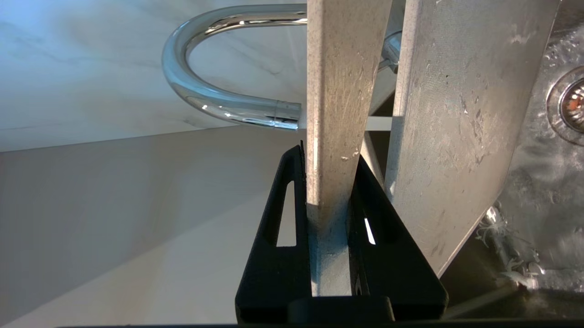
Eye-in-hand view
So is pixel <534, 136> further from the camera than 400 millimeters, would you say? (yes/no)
Yes
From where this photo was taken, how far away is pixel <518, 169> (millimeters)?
517 millimeters
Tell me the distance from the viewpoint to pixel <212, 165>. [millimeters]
757 millimeters
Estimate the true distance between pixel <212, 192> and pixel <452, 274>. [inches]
22 inches
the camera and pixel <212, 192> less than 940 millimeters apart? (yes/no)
Yes
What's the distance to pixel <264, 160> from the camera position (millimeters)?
813 millimeters
